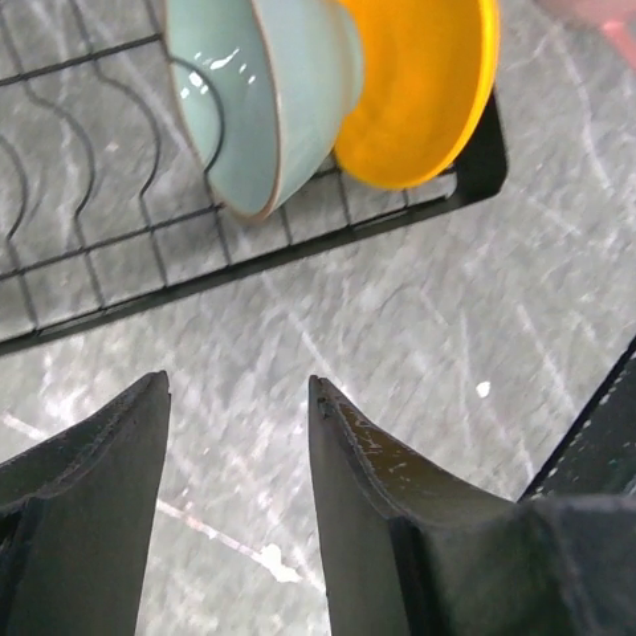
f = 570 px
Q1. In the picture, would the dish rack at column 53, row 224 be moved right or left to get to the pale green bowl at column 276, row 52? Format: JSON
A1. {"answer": "right"}

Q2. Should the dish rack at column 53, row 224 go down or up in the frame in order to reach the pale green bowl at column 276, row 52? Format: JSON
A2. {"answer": "up"}

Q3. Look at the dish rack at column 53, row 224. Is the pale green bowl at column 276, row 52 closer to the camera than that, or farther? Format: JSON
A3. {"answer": "closer"}

